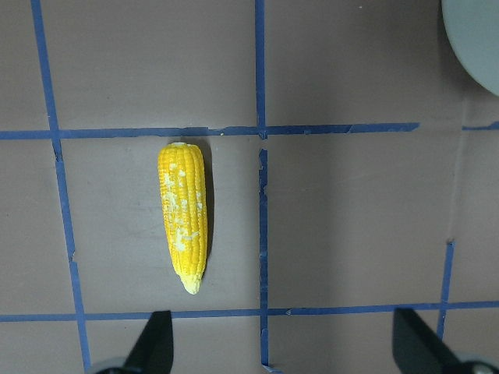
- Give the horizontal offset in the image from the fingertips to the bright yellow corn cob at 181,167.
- Best guess: 8.8 cm to the left.
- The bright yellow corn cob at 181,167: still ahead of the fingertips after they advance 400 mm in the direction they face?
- Nope
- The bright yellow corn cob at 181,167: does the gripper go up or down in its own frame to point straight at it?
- It's up in the gripper's frame.
